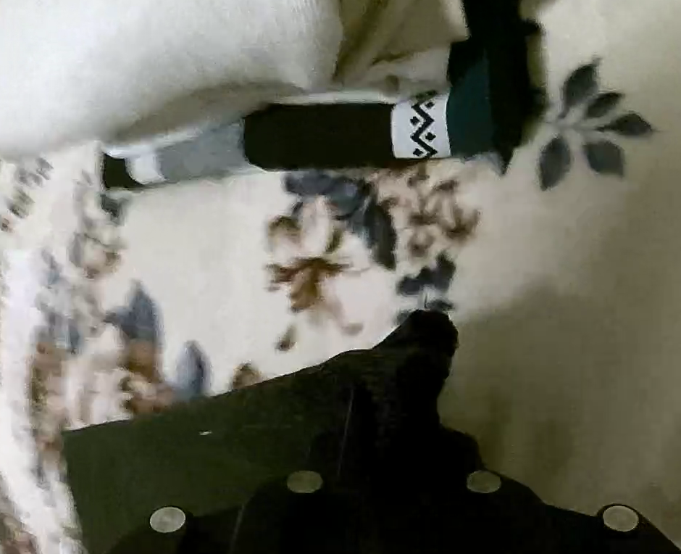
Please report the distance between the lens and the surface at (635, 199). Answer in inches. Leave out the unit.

4.9

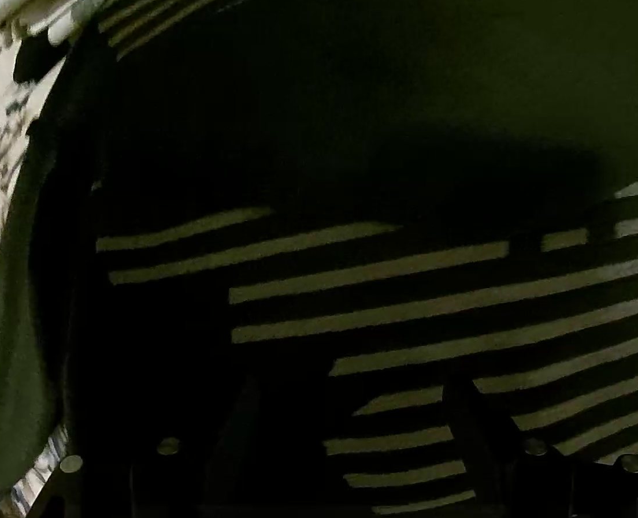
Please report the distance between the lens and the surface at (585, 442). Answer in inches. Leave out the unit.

4.2

